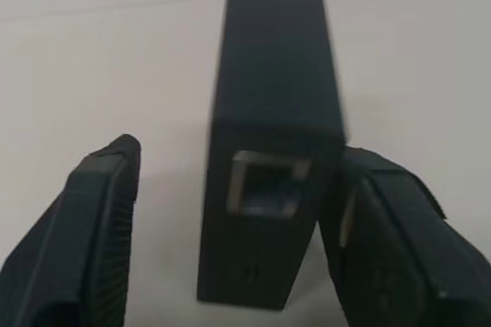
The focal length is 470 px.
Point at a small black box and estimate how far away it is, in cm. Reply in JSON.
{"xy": [273, 84], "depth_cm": 8.0}
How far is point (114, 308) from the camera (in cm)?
7.3
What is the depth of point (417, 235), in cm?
6.5
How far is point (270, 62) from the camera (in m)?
0.084
